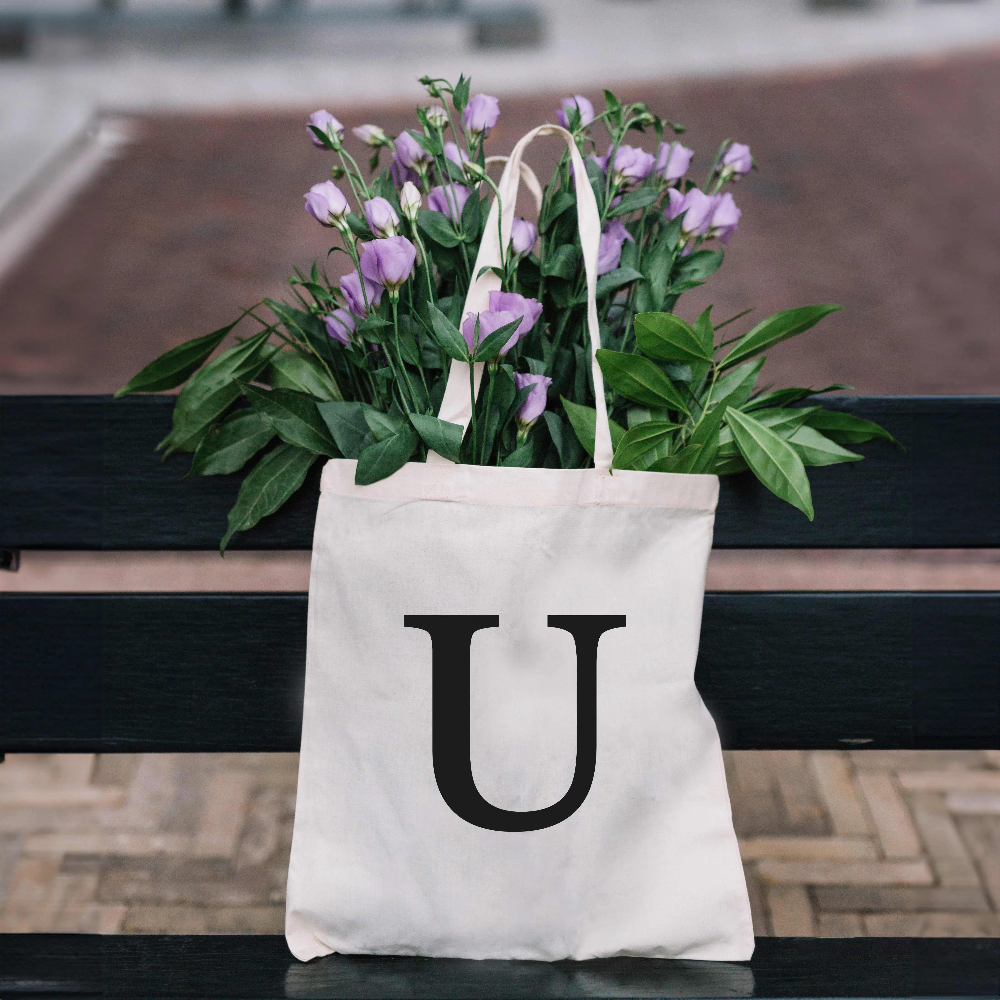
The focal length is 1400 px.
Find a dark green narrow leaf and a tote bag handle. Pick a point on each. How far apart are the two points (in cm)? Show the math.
Dark green narrow leaf: at (176, 364), depth ≈ 119.1 cm
Tote bag handle: at (490, 284), depth ≈ 110.4 cm
Difference across the image ≈ 27.4 cm
Depth difference = 119.1 - 110.4 = 8.7 cm
Straight-line distance = sqrt(difference across the image^2 + depth difference^2) = sqrt(27.4^2 + 8.7^2) = 28.7 cm
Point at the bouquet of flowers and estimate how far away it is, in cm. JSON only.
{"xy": [525, 329], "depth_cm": 107.3}
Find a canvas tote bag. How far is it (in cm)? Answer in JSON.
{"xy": [514, 707], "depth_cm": 108.8}
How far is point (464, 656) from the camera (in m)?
1.086
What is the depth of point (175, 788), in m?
1.839
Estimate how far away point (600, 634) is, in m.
1.089
